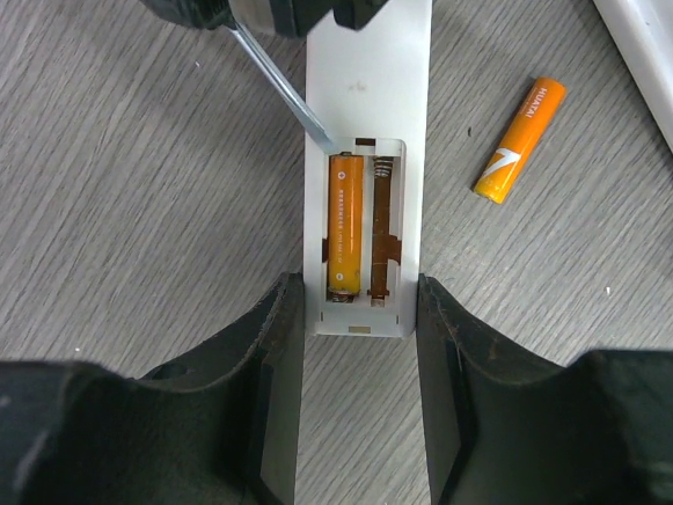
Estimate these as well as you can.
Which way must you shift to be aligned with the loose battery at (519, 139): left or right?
right

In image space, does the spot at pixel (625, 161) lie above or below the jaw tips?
above

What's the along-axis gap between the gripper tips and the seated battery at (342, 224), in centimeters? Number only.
0.8

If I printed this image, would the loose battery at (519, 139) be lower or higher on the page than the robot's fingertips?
higher

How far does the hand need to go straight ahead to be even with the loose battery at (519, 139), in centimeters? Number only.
3.4

